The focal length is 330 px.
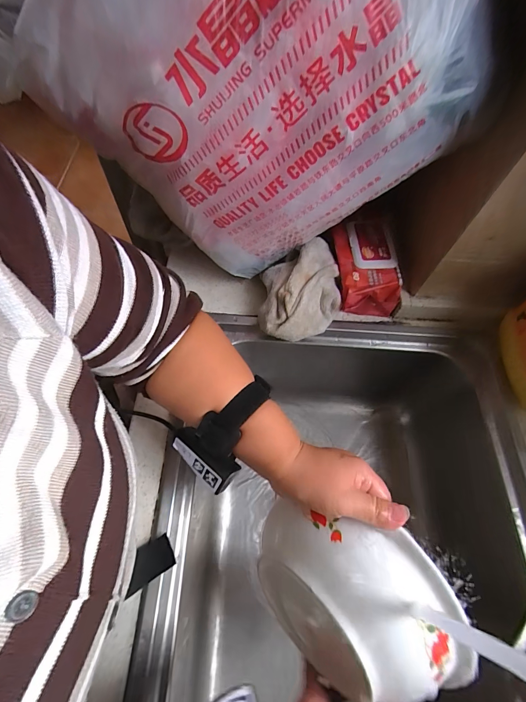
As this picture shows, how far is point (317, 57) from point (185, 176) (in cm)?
14.4

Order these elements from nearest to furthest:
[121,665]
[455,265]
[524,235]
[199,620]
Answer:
1. [121,665]
2. [524,235]
3. [455,265]
4. [199,620]

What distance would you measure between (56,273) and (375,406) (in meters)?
0.61

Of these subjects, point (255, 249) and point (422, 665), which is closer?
point (422, 665)

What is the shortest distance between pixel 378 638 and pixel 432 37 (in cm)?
45.1

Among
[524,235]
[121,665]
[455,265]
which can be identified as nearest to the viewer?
[121,665]

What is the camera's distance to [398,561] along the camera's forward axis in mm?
255

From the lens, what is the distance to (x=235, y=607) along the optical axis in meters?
0.55

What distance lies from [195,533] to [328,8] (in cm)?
67.2

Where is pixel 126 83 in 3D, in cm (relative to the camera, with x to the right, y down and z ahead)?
(-10.6, -20.7, 25.5)

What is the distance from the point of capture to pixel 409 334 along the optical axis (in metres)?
0.49

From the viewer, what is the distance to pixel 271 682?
0.47 meters

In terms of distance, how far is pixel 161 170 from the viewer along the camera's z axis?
31.6cm

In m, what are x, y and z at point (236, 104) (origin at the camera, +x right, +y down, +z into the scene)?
(-0.022, -0.196, 0.263)

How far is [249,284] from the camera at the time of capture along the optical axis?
520mm

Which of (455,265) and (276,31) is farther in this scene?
(455,265)

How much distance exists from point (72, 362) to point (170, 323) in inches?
3.72

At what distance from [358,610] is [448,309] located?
0.41 m

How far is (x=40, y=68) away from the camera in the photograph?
26.1cm

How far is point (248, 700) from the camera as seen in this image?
0.24m

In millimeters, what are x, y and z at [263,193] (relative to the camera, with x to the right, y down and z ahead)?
(0, -159, 331)

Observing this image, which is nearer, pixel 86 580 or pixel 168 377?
pixel 86 580

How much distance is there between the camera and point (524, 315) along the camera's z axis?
1.459 ft
